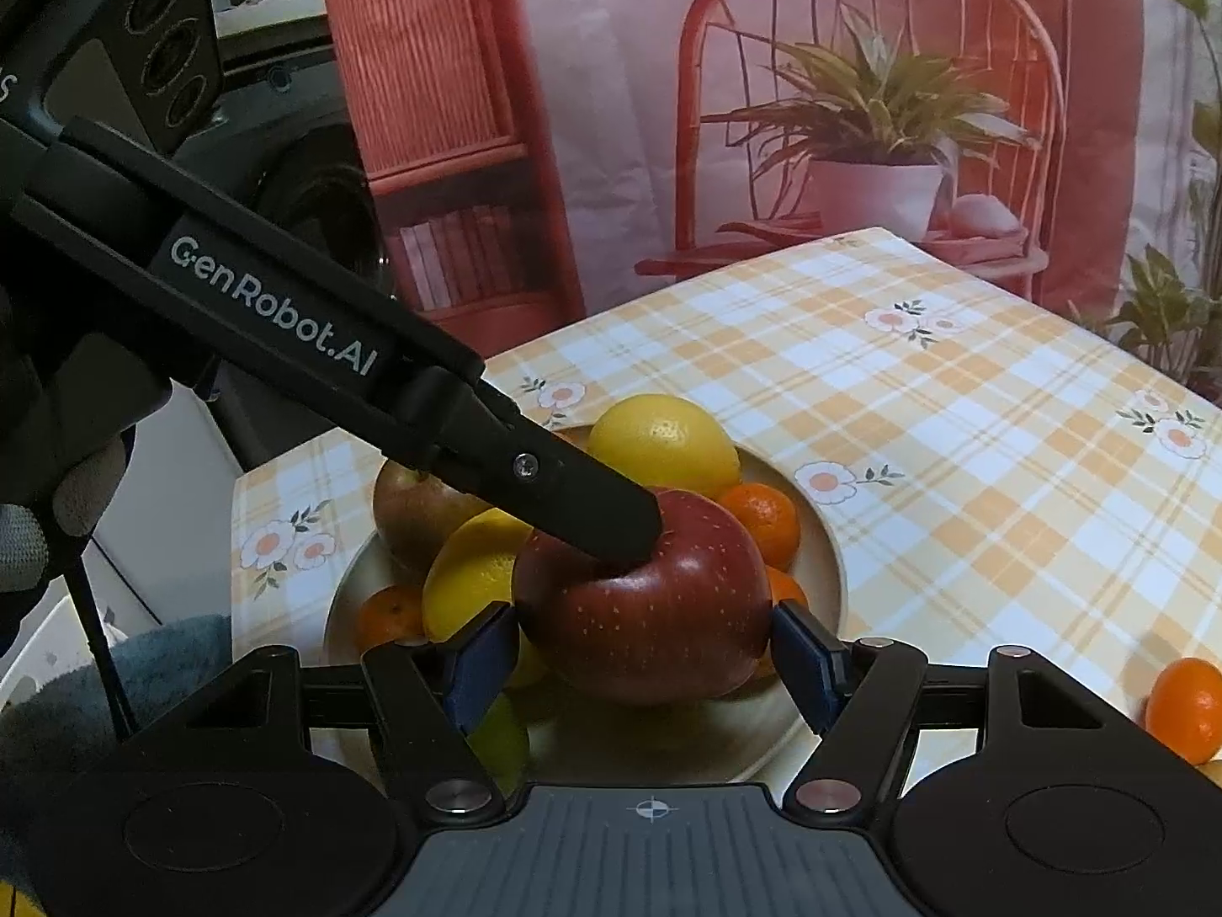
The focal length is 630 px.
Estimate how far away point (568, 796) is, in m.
0.059
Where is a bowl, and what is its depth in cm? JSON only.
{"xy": [581, 740], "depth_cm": 19.4}
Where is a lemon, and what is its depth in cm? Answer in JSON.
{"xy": [661, 440], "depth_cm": 24.0}
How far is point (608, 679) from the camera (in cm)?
12.6
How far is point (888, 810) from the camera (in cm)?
5.5
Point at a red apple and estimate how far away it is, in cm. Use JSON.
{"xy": [671, 631], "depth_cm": 12.2}
